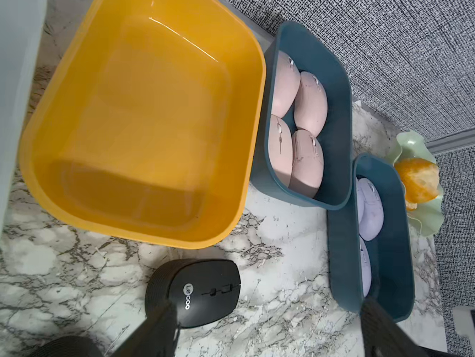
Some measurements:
1. Going sideways from the left border of the picture to the black mouse @ [198, 283], would the path cross the white mouse @ [371, 221]'s horizontal position?
no
2. In OpenGL-style texture coordinates with v = 0 at the bottom of the image, which has the greater v, the black mouse @ [198, 283] or the white mouse @ [371, 221]?
the white mouse
3. Suppose the white mouse @ [371, 221] were placed in the black mouse @ [198, 283]'s spot. Would it appear smaller in the camera image than it does now?
no
4. Suppose you stand behind the camera facing the same way. Which shoulder, left or right, is the yellow box @ [137, 144] closer to?
left
5. If depth is the z coordinate along the optical axis, pointing away from the lens, is the depth of the black mouse @ [198, 283] higher than that of the white mouse @ [371, 221]?
no
6. In a mirrored, selfie-style preview of this shot, which way from the black mouse @ [198, 283] is the white mouse @ [371, 221]: right or left?
left
